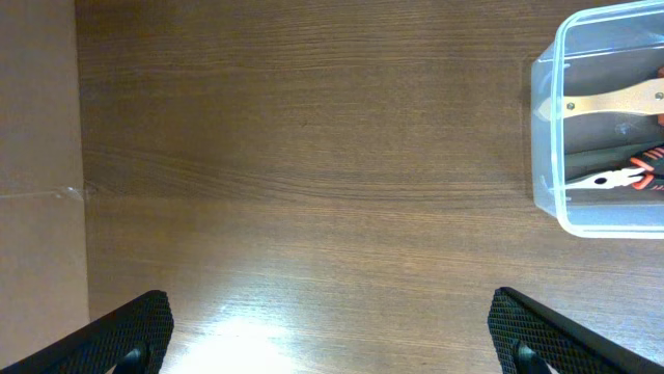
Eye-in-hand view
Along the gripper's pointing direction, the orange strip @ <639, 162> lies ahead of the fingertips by 9.6 inches.
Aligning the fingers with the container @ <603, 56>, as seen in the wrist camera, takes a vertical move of 1.7 inches up.
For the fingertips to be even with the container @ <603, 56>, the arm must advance 12.0 inches.
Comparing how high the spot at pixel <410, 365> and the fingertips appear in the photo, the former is lower.
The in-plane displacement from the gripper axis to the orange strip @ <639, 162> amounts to 12.2 inches right and 2.1 inches down.
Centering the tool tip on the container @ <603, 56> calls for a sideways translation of 11.1 inches right.
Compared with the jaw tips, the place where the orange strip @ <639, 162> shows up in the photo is higher.
